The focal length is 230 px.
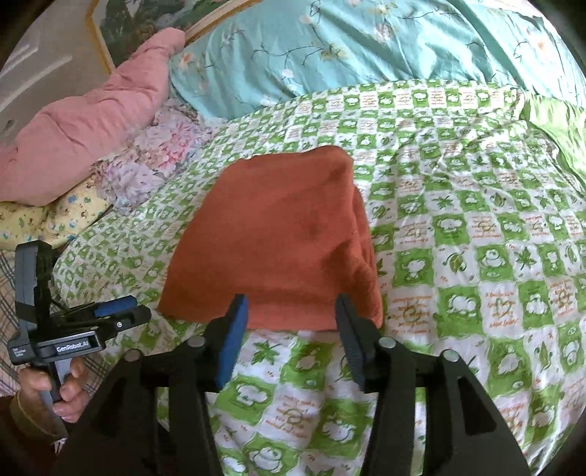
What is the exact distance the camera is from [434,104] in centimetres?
35.2

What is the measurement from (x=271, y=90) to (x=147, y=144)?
1.371 ft

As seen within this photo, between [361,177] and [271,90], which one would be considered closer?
[361,177]

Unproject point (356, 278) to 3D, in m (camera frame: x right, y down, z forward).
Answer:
(0.054, 0.031, 0.176)

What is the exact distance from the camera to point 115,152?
514mm

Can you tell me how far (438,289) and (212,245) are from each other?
9.23 inches

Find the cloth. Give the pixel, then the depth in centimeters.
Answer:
(278, 238), 22.9 centimeters

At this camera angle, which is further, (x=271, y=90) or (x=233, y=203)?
(x=271, y=90)

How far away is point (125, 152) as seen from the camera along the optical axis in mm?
530

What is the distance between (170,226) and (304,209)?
307 mm

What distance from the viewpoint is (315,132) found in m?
0.438

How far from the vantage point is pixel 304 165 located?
0.297 meters

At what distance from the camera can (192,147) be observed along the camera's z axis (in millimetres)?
618

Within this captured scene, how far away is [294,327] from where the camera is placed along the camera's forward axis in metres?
0.181

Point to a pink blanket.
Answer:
(92, 125)

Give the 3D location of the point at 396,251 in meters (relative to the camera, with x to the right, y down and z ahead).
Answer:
(0.105, 0.011, 0.206)

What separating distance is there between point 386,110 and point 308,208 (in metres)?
0.362

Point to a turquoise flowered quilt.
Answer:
(348, 48)

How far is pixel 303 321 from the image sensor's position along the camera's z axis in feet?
0.576

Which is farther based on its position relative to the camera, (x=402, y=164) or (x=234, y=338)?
(x=402, y=164)
